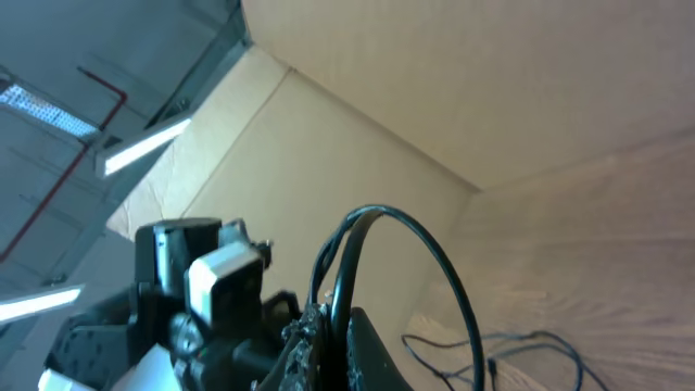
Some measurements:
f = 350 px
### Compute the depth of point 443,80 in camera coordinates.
657mm

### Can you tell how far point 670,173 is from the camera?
447mm

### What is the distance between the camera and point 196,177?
994mm

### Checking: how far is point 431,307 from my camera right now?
891mm

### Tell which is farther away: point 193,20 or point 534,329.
point 193,20

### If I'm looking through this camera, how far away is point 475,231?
887mm

